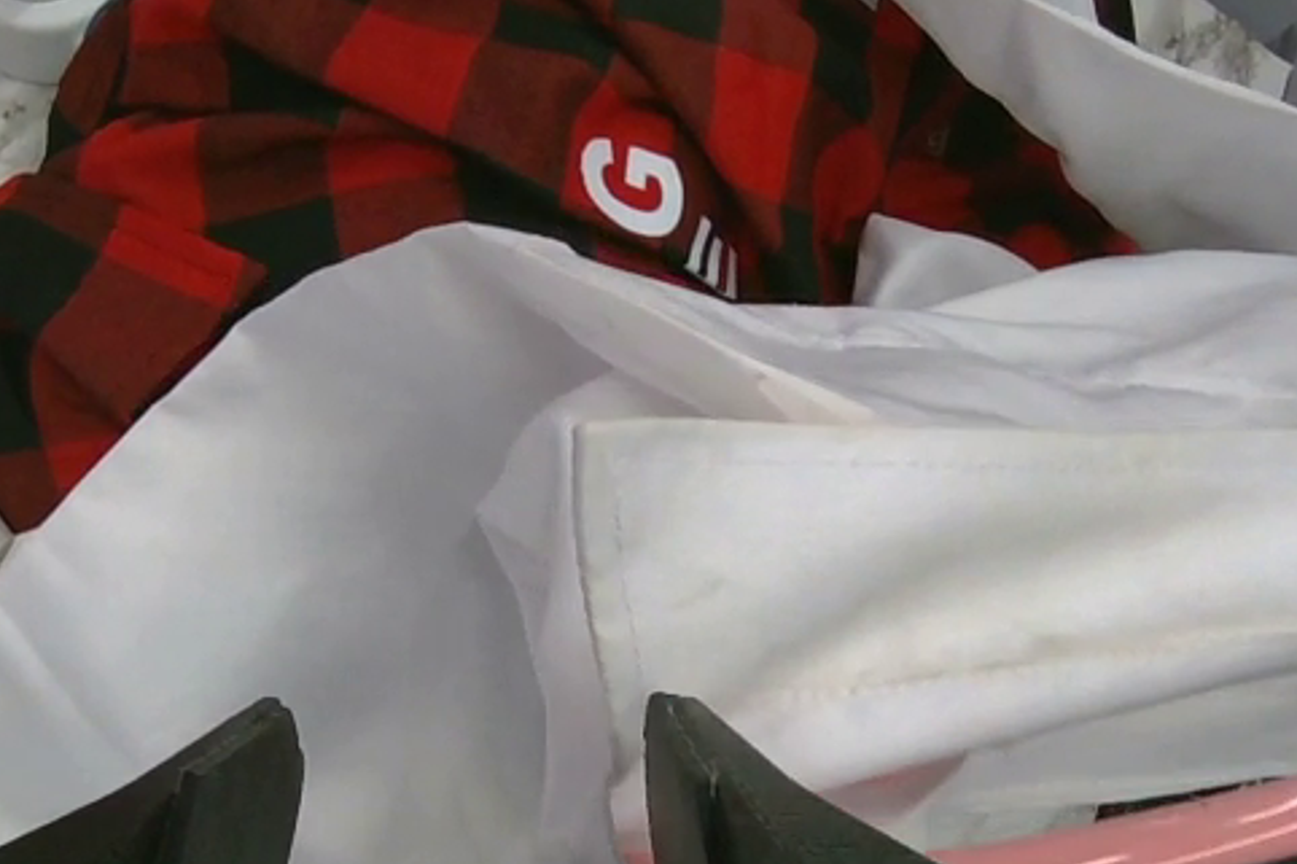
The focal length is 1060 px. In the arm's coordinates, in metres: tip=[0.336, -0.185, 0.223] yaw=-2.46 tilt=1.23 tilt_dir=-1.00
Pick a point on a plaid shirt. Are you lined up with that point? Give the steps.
Plaid shirt: at (676, 103)
Going straight down, the gripper lands at: (320, 845)
Error right in the picture ≈ 0.082 m
Error up in the picture ≈ 0.206 m
Picture right, in the arm's axes = (cos(yaw), sin(yaw)) = (cos(-2.46), sin(-2.46)) = (-0.777, -0.630)
Picture up, in the arm's axes = (-sin(yaw), cos(yaw)) = (0.630, -0.777)
Move = error right × picture right + error up × picture up = 0.082 × (-0.777, -0.630) + 0.206 × (0.630, -0.777) = (0.066, -0.212) m
New position = tip + move = (0.336, -0.185) + (0.066, -0.212) = (0.402, -0.397) m
Length of the move = √(0.066² + (-0.212)²) = 0.222 m
Lined up (within 0.02 m)? 0.222 ≥ 0.02, so no
